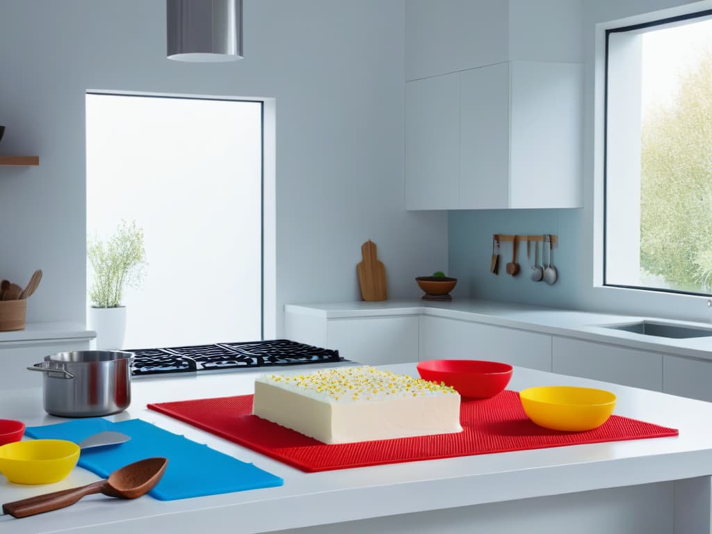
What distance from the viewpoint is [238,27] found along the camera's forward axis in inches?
91.8

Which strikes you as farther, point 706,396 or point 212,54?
point 706,396

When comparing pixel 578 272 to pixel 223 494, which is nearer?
pixel 223 494

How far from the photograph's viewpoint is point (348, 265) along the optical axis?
5.46 metres

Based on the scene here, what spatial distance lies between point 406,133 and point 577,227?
1297 millimetres

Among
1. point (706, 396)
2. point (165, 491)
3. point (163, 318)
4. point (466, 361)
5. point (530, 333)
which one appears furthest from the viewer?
point (163, 318)

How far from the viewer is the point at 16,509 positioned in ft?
4.14

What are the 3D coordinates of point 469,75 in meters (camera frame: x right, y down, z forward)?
(0.62, -1.05, 4.84)

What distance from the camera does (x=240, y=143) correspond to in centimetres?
523

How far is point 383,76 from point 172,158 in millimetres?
1436

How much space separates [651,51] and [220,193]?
247 cm

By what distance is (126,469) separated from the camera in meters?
1.41

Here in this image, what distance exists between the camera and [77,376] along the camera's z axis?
191cm

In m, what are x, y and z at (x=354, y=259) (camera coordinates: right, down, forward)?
(-0.01, -0.05, 5.48)

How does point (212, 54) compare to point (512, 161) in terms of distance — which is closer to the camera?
point (212, 54)

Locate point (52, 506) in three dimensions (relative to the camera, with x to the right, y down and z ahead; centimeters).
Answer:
(-44, 35, 129)

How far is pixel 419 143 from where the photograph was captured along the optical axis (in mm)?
5387

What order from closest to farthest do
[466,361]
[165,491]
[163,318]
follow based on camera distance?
[165,491] < [466,361] < [163,318]

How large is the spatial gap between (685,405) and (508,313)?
2463mm

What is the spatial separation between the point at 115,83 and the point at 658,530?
3851 millimetres

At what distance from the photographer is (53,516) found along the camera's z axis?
1273 millimetres

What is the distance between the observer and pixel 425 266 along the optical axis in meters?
5.75

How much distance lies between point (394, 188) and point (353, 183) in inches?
11.5
